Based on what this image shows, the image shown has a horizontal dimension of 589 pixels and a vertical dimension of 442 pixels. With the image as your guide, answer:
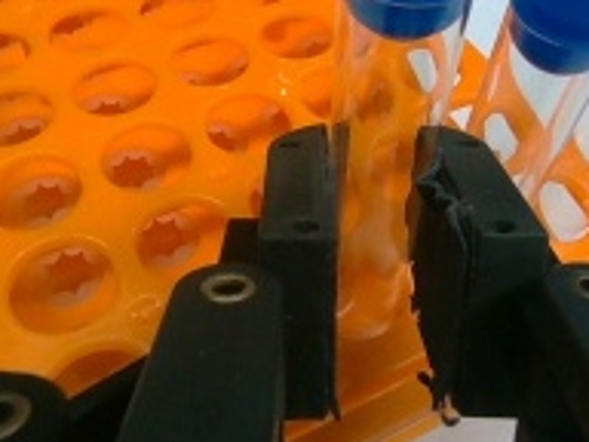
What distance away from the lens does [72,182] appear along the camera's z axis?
13.3 cm

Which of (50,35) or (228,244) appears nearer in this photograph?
(228,244)

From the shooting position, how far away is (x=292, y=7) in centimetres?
16.6

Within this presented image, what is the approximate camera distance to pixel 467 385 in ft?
0.271

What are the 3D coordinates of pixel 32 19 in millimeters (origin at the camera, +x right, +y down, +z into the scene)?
(-64, -49, 160)

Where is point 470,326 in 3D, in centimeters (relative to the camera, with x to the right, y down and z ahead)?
(2.1, 1.2, 7.9)

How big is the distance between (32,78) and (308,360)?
100mm

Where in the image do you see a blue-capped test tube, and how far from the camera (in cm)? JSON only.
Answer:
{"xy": [397, 84], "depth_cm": 7.1}

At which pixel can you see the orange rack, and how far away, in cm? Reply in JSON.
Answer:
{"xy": [59, 102], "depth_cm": 14.3}

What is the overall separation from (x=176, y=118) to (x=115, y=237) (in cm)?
3.2

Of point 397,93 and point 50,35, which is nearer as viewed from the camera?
point 397,93

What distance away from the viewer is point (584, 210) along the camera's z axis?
0.106 metres

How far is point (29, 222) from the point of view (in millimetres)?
128

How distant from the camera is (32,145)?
13.6cm

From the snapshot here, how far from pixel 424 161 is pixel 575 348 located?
29mm

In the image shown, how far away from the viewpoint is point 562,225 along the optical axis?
4.31 inches

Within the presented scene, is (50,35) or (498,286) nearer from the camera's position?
(498,286)

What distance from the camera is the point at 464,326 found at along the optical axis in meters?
0.079

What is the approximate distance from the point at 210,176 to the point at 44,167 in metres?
0.033
